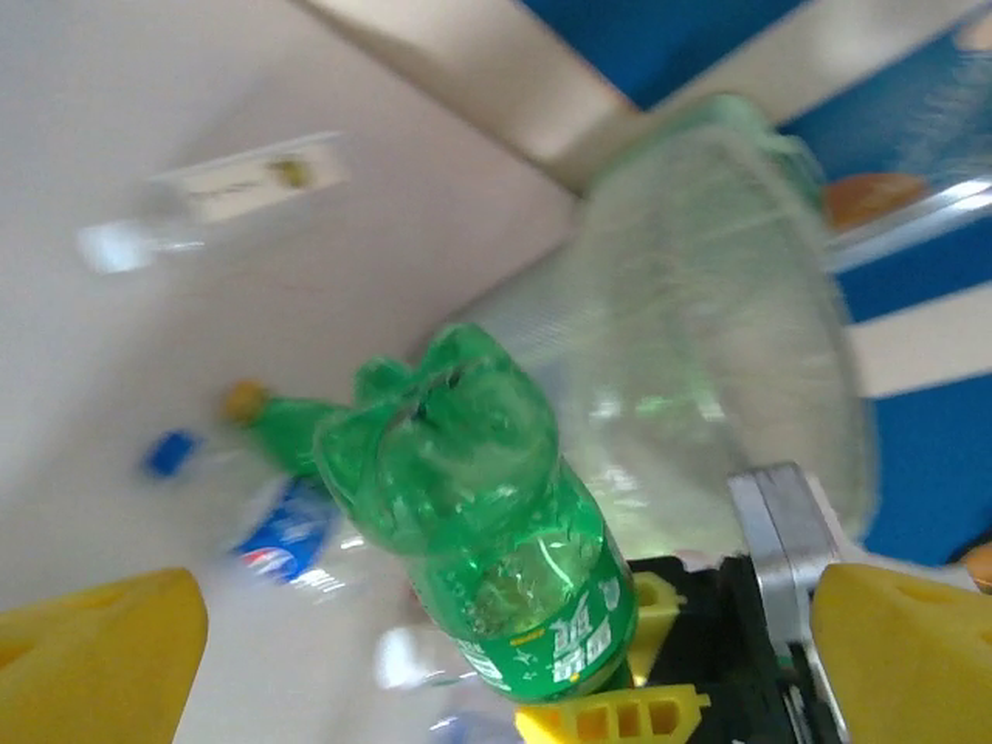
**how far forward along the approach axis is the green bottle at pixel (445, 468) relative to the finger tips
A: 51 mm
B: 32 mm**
A

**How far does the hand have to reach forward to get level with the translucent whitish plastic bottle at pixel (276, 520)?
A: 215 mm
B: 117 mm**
A

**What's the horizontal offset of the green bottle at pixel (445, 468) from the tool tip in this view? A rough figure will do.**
Left 14 mm.

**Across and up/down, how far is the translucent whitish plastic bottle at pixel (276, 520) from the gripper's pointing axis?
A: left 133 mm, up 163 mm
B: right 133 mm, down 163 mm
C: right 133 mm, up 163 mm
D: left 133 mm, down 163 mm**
D

